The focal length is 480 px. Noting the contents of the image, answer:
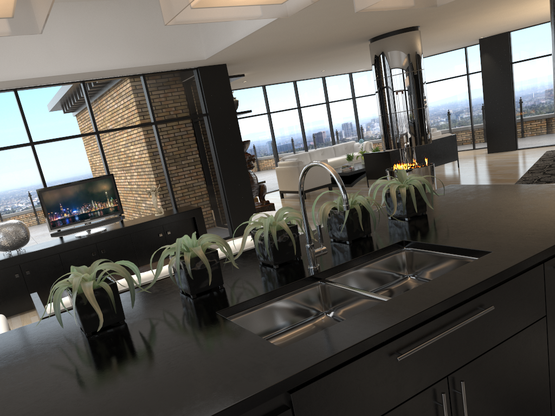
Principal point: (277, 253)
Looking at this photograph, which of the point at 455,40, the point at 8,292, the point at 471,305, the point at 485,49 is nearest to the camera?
the point at 471,305

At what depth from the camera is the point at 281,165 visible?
436 inches

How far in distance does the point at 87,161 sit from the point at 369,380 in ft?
21.2

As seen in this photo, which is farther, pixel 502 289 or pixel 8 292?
pixel 8 292

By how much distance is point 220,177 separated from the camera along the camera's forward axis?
7802 millimetres

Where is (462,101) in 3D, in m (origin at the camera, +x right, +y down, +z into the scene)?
(5.12, -4.24, 13.26)

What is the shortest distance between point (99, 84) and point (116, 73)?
380mm

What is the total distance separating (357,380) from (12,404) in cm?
89

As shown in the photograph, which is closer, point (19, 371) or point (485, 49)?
point (19, 371)

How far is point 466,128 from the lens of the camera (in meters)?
13.4

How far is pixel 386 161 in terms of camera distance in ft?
32.1

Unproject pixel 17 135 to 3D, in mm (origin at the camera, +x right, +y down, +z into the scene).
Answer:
(-3418, -1555, 6293)

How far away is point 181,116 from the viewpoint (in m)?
7.39

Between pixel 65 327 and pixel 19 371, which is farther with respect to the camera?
pixel 65 327

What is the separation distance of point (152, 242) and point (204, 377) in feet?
18.9

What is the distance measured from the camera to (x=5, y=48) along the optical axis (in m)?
5.56

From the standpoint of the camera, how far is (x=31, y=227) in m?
6.51

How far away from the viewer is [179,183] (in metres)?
7.51

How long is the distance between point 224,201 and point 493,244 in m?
6.45

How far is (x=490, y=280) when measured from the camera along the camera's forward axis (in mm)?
1450

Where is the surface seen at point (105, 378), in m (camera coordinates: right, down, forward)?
(-0.46, 0.33, 1.28)

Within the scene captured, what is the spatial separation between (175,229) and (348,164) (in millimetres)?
5626

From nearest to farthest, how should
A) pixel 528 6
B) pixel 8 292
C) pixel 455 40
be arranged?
pixel 8 292
pixel 528 6
pixel 455 40
